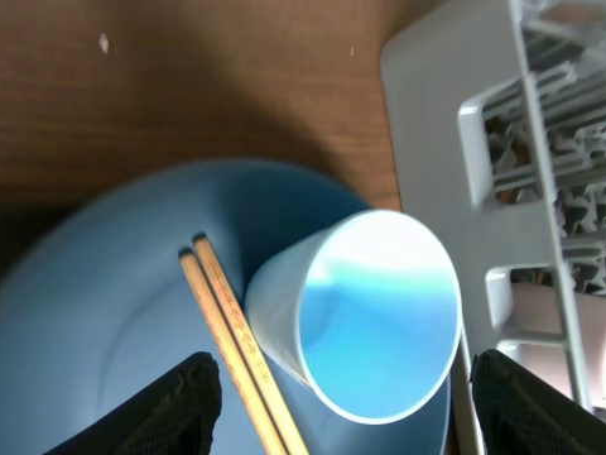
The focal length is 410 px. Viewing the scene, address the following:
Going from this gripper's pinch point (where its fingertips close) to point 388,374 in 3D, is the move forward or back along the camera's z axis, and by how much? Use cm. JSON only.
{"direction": "forward", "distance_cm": 7.1}

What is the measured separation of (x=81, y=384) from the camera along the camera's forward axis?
0.18 metres

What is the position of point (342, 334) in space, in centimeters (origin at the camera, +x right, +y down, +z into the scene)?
(2.1, 5.6, 21.3)

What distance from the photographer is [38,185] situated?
0.608 feet

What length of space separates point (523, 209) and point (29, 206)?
228 millimetres

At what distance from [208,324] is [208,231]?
0.04 metres

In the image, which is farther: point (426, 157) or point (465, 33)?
point (426, 157)

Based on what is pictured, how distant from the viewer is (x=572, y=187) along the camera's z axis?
1.134ft

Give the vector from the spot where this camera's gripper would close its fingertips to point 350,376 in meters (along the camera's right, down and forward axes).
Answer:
(0.012, 0.030, 0.080)

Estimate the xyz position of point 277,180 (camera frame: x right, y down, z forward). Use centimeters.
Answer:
(-1.1, -2.2, 19.0)

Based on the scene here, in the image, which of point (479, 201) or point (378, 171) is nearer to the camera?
point (479, 201)

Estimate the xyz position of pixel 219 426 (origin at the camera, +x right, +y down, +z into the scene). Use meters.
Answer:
(-0.040, 0.096, 0.201)

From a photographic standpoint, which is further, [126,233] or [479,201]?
[479,201]

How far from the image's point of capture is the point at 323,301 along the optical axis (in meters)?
0.23

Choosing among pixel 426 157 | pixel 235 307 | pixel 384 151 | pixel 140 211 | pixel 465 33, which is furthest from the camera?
pixel 384 151

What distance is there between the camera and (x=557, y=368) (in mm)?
200

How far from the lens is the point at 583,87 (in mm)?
348

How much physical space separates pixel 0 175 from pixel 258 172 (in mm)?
105

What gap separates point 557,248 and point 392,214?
0.324ft

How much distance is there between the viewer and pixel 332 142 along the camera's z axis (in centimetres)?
25.8

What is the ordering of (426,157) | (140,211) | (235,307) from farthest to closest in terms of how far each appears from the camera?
(426,157)
(235,307)
(140,211)

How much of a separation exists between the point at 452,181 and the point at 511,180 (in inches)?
1.34

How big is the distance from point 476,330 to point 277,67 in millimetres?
195

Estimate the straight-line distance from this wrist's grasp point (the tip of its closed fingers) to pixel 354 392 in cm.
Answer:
6.8

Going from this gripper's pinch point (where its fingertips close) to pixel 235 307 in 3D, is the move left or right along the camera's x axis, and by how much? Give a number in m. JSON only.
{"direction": "left", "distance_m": 0.039}

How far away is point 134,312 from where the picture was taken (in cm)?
18.9

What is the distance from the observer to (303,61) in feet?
0.84
